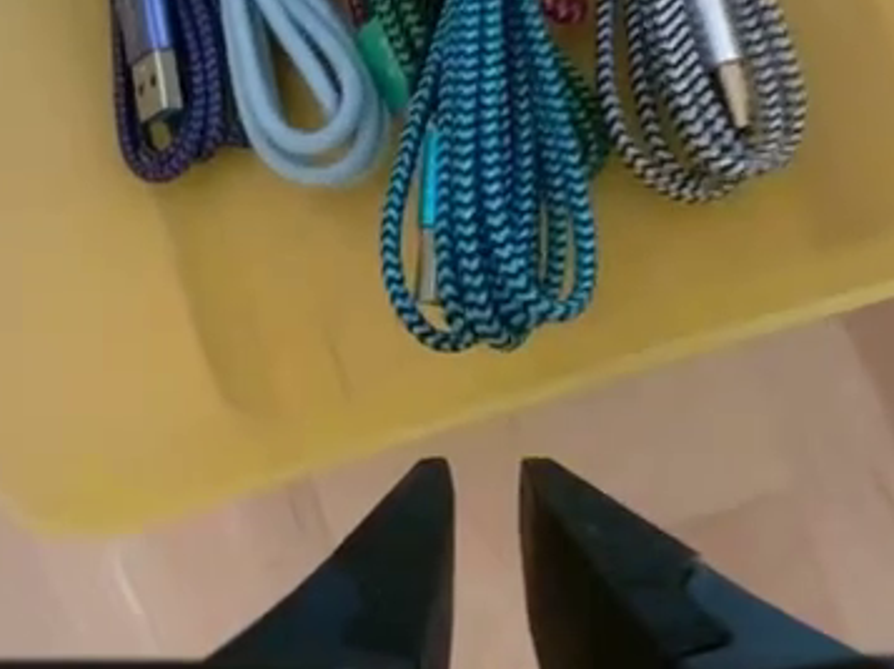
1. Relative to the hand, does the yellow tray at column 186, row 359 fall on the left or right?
left
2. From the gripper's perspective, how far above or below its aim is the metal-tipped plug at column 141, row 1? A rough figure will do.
up: 64 mm
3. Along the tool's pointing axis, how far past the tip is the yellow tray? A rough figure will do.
about 72 mm
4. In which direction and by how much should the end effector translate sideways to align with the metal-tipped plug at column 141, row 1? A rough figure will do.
left: 68 mm
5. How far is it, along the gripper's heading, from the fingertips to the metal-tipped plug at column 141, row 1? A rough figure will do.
about 87 mm
